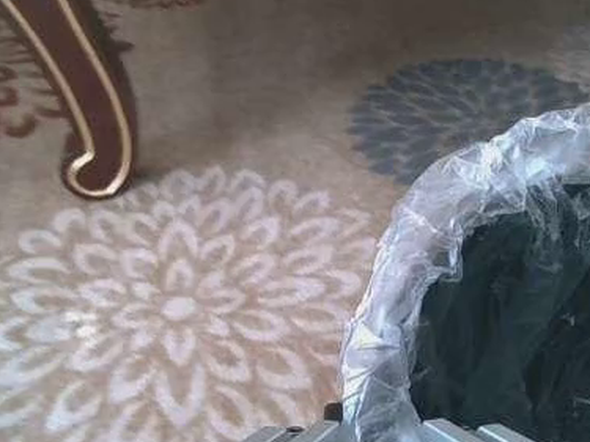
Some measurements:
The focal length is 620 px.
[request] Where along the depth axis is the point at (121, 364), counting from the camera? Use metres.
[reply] roughly 0.564 metres
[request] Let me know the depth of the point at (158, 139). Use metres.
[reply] roughly 0.834 metres
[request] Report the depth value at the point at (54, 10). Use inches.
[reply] roughly 23.9 inches
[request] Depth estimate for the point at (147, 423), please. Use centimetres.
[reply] roughly 51.5 centimetres
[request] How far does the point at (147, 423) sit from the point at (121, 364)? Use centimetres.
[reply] roughly 7.1 centimetres
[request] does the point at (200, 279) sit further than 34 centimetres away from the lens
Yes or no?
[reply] yes
